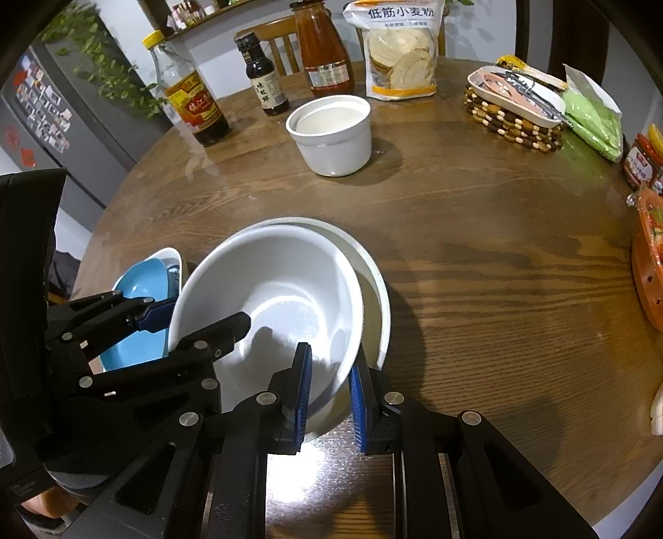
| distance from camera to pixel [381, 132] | 26.7 centimetres. |
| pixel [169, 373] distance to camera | 8.7 centimetres. |
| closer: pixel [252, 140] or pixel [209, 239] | Pixel [209, 239]. |
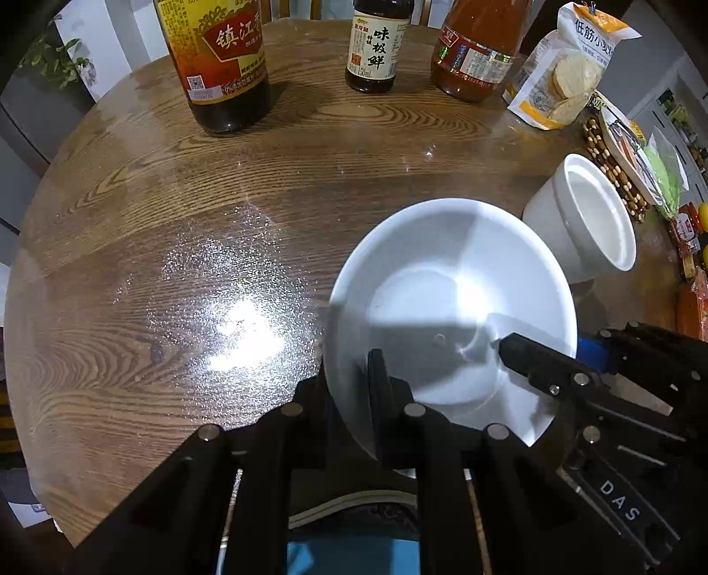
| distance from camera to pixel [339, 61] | 20.1 centimetres. |
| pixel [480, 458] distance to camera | 6.1 centimetres. |
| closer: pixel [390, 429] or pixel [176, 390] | Pixel [390, 429]. |
